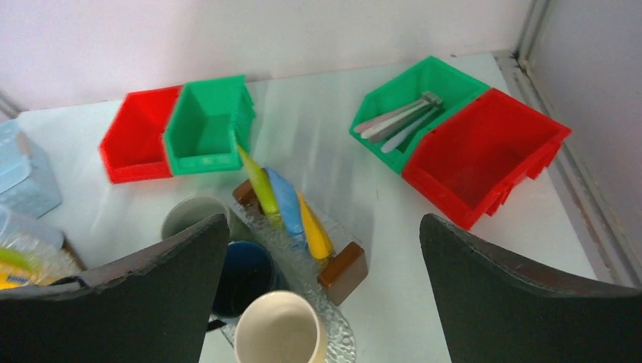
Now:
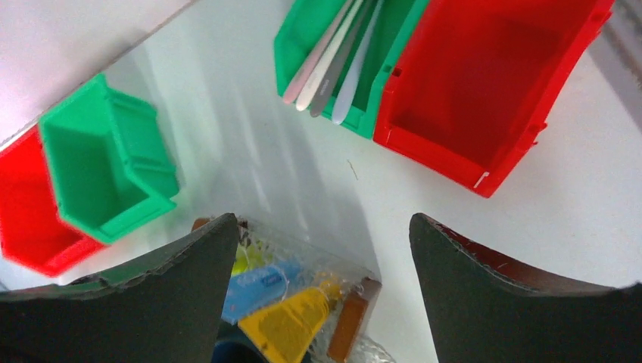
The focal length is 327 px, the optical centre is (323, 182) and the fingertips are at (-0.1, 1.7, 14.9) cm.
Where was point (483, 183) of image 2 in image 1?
[465, 218]
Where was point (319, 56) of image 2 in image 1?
[386, 118]
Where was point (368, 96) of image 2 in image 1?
[408, 145]
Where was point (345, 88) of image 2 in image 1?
[394, 139]
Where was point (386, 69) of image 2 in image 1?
[428, 129]
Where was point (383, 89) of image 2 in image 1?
[421, 138]
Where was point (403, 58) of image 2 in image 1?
[440, 127]
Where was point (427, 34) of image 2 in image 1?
[457, 123]
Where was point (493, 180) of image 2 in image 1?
[472, 217]
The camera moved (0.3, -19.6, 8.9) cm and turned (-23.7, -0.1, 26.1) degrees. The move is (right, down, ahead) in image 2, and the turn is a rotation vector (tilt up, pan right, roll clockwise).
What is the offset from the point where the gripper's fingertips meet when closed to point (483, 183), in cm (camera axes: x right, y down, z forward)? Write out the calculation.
In image 1: (465, 218)
Lens distortion: small
Corrected for the turn = (465, 218) rotated by (23.7, 0.1, -26.1) degrees = (447, 10)
Shift in y = 10 − 183 = -173 px
Pixels from centre = 10 − 182 = -172 px
Depth = (focal length × move down − pixels from centre × move ahead) / shift = (327 × (-19.6) − (-172) × 8.9) / (-173) = (-6409.2 − (-1530.8)) / (-173) = -4878.4 / (-173) = 28.2 cm
Right of the camera = (x − centre x) × depth / focal length = (483 − 323) × 28.2 / 327 = 13.8 cm
Down from the camera = (y − centre y) × depth / focal length = (183 − 182) × 28.2 / 327 = 0.1 cm
From the fingertips = (right, down, depth) − fingertips = (13.8, 0.1, 28.2) − (-0.1, 1.7, 14.9) = (13.9, -1.6, 13.3) cm
Between the fingers? no
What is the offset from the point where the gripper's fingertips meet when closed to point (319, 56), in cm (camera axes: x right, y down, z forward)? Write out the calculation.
In image 1: (386, 118)
Lens distortion: small
Corrected for the turn = (386, 118) rotated by (23.7, 0.1, -26.1) degrees = (323, -68)
Shift in y = -68 − 56 = -124 px
Pixels from centre = -68 − 182 = -250 px
Depth = (focal length × move down − pixels from centre × move ahead) / shift = (327 × (-19.6) − (-250) × 8.9) / (-124) = (-6409.2 − (-2225)) / (-124) = -4184.2 / (-124) = 33.7 cm
Right of the camera ≈ -0.4 cm
Down from the camera ≈ -13.2 cm
From the fingertips = (right, down, depth) − fingertips = (-0.4, -13.2, 33.7) − (-0.1, 1.7, 14.9) = (-0.3, -14.9, 18.8) cm
Between the fingers? no
